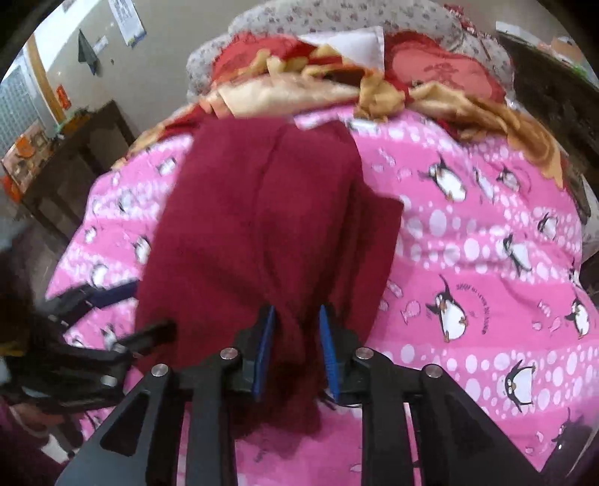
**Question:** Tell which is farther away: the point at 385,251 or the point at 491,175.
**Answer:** the point at 491,175

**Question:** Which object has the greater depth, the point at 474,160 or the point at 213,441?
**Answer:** the point at 474,160

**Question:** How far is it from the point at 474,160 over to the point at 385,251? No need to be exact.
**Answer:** 30 centimeters

